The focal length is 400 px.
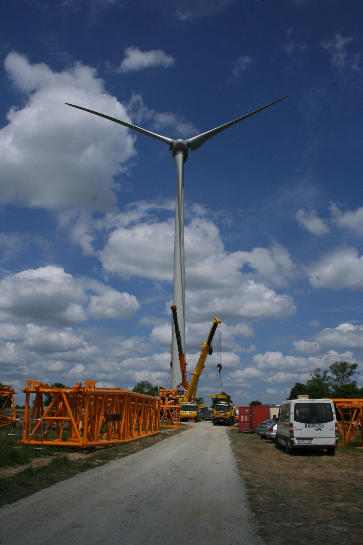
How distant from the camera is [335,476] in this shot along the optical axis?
1136cm

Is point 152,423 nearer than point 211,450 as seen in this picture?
No

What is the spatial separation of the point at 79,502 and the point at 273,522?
142 inches

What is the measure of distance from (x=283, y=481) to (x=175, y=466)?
3730mm

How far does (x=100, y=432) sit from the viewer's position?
22.0 metres

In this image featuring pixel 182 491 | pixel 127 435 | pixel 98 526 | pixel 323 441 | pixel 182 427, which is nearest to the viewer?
pixel 98 526

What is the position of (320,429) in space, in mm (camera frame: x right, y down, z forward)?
(5391, 6095, 15516)

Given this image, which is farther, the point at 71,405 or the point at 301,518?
the point at 71,405

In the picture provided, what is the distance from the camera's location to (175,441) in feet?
72.4

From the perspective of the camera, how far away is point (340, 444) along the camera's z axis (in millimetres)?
20891

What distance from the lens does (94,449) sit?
602 inches

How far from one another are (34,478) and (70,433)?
6.28 meters

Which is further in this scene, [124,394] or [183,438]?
[183,438]

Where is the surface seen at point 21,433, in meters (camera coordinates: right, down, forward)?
(-5.74, 5.77, 14.37)

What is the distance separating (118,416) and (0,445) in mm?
5341

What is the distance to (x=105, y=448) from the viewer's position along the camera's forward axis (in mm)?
16031

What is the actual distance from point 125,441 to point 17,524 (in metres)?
12.5

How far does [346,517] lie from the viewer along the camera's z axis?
709 cm

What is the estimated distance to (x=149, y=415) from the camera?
81.3ft

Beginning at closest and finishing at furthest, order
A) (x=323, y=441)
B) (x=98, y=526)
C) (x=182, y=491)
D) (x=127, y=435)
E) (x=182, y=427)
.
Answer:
(x=98, y=526)
(x=182, y=491)
(x=323, y=441)
(x=127, y=435)
(x=182, y=427)

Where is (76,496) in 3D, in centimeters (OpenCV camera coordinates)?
(-213, 454, 810)

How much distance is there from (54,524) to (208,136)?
51194 millimetres

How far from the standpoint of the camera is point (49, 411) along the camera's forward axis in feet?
49.2
